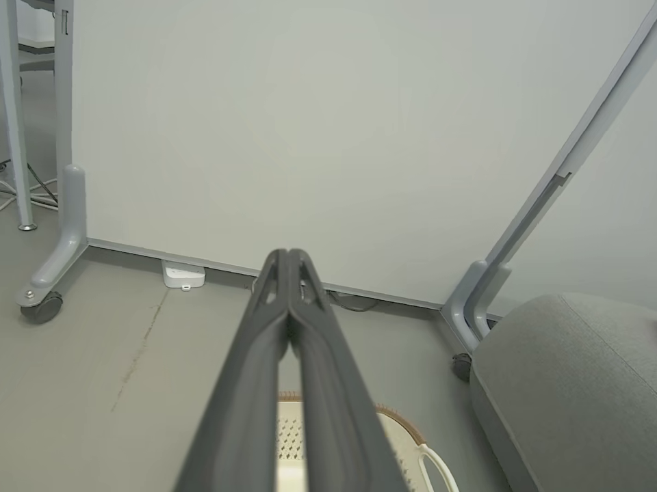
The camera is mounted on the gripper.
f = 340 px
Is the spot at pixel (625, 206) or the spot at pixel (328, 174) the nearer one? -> spot at pixel (328, 174)
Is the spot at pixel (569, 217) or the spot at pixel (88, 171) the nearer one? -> spot at pixel (88, 171)
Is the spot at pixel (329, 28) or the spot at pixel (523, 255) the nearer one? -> spot at pixel (329, 28)
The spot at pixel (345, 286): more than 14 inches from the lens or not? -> yes
